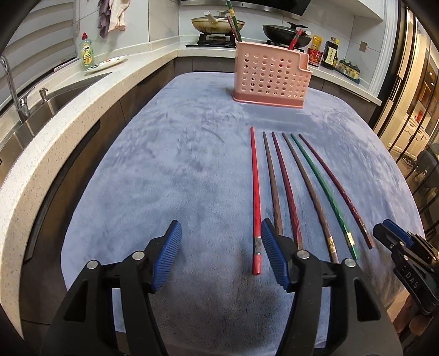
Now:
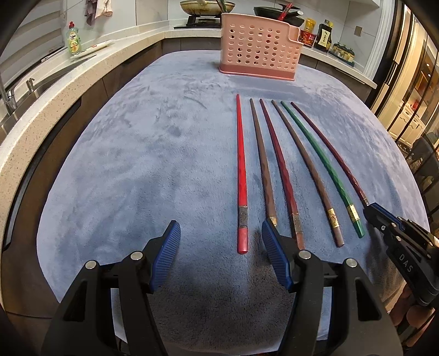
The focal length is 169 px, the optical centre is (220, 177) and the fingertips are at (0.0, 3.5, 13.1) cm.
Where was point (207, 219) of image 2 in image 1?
[228, 247]
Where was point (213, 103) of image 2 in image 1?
[230, 136]
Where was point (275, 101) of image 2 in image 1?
[286, 133]
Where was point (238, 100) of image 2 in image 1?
[252, 133]
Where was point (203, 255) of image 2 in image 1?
[225, 276]
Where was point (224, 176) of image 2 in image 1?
[242, 210]
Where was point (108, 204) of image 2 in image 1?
[138, 231]
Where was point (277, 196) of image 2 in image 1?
[285, 227]
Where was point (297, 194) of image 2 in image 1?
[302, 224]
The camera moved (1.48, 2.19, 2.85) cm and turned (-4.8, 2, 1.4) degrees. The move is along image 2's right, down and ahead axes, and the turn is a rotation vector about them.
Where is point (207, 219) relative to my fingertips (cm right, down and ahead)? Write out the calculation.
Same point in image 1: (228, 247)
Lens distortion: too large to triangulate
Estimated depth ≈ 13.5 cm
Right of the camera = (x − centre x) × depth ÷ focal length = (207 − 220) × 13.5 ÷ 169 = -1.0 cm
Down from the camera = (y − centre y) × depth ÷ focal length = (219 − 177) × 13.5 ÷ 169 = 3.4 cm
From the fingertips = (right, down, depth) − fingertips = (-1.0, 3.4, 13.5) − (0.0, 3.5, 13.1) = (-1.0, -0.1, 0.4) cm
Between the fingers? yes
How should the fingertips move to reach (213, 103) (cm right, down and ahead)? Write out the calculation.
Same point in image 1: (230, 136)
Lens distortion: too large to triangulate
Estimated depth ≈ 23.7 cm
Right of the camera ≈ -0.9 cm
Down from the camera ≈ -11.1 cm
From the fingertips = (right, down, depth) − fingertips = (-0.9, -11.1, 23.7) − (0.0, 3.5, 13.1) = (-0.9, -14.6, 10.6) cm
Between the fingers? no
